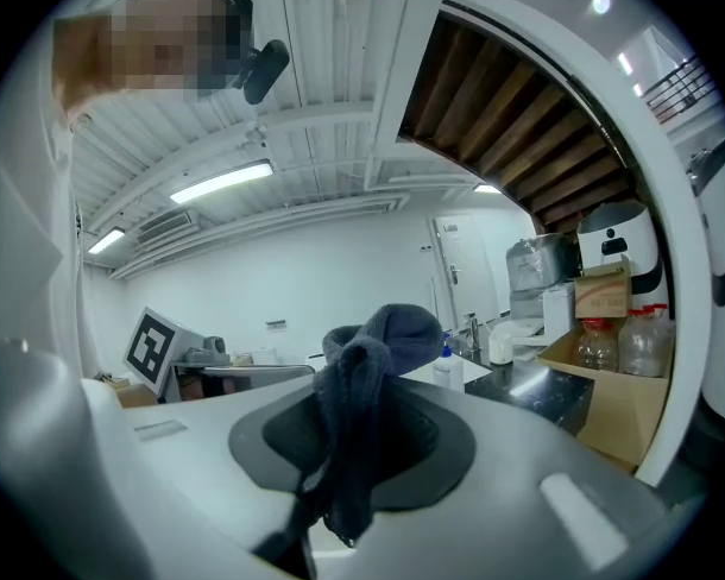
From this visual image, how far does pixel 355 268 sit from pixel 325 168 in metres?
1.477

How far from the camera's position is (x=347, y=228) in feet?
9.070

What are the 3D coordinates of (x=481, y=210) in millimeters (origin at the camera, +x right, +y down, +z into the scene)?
(2404, -1566, 3039)

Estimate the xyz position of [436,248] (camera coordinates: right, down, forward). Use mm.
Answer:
(1256, -687, 2860)

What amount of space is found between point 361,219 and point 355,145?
1.186 metres

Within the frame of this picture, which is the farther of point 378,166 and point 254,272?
point 254,272

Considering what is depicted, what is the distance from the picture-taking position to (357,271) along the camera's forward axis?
2.713 m

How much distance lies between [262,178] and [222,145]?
845 mm

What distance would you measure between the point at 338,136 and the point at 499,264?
3.387 m

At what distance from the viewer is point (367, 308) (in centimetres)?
266.9

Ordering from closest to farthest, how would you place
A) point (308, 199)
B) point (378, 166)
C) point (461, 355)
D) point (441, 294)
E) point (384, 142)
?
point (461, 355), point (384, 142), point (378, 166), point (308, 199), point (441, 294)

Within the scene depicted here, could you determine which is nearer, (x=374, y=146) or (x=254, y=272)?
(x=374, y=146)

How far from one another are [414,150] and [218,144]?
6.508ft

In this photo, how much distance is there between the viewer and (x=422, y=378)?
0.609m

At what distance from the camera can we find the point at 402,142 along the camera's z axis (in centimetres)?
152.6

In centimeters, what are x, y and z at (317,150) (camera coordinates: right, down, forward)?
(-50.4, -159.4, 169.5)

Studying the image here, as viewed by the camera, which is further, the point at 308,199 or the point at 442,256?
the point at 442,256

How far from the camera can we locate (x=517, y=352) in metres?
1.012

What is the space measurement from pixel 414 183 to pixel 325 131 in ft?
4.522

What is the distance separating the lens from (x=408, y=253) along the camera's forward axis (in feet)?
9.235

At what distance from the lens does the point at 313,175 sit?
2128 mm

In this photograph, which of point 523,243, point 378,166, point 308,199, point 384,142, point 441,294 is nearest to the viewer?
point 523,243

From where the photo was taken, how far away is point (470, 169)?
5.059 feet
